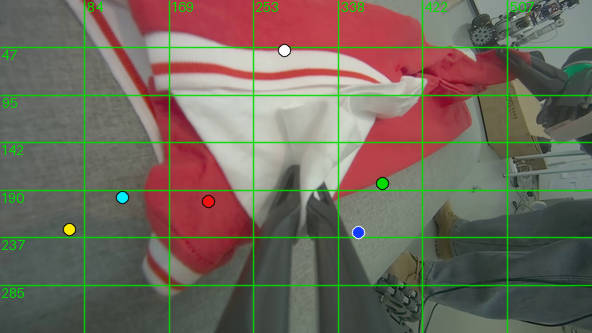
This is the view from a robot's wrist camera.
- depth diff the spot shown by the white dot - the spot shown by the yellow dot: 4 cm
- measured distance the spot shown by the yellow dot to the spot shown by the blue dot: 16 cm
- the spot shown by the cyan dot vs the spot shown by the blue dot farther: the spot shown by the blue dot
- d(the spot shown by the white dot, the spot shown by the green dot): 13 cm
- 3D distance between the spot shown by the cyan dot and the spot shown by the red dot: 3 cm
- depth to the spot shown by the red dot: 8 cm
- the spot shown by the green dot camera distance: 19 cm
